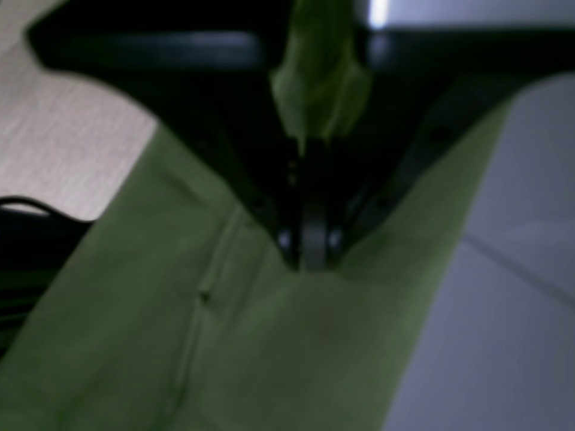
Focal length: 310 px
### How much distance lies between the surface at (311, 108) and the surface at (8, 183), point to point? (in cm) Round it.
137

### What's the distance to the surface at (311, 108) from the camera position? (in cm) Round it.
13

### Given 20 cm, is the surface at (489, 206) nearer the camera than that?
Yes.

